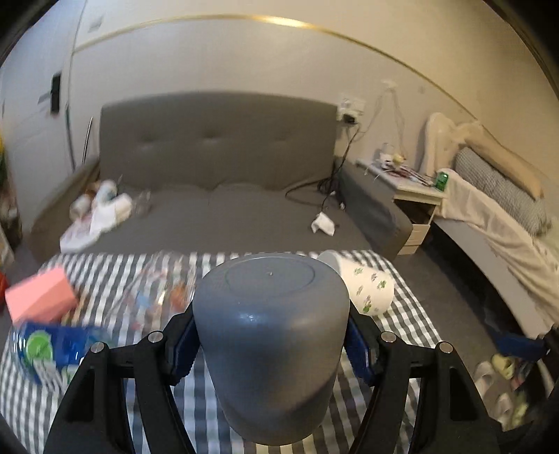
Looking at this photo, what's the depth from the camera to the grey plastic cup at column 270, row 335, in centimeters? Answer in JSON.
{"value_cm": 6.9}

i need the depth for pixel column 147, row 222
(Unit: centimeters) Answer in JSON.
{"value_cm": 67.2}

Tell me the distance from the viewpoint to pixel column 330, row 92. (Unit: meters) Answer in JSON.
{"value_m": 0.890}

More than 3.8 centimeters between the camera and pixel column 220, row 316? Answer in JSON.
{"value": true}

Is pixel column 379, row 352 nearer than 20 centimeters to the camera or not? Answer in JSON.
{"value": true}

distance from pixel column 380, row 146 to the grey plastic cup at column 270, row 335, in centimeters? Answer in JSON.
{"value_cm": 137.6}

